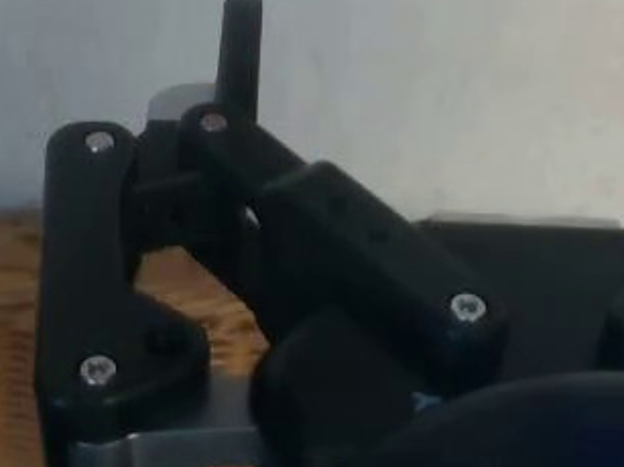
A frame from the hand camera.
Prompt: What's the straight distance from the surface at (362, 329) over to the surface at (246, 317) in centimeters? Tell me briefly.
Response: 20.1 cm or so.

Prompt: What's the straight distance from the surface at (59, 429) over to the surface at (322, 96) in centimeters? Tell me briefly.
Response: 25.1 cm or so.

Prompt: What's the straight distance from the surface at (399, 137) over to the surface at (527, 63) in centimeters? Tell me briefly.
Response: 4.5 cm or so.

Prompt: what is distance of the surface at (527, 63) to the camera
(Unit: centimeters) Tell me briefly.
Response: Depth: 37.7 cm.

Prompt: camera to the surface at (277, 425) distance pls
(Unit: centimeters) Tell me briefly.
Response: 13.8 cm, roughly.

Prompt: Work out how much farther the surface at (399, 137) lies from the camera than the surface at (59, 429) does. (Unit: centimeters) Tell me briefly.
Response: About 25.1 cm.

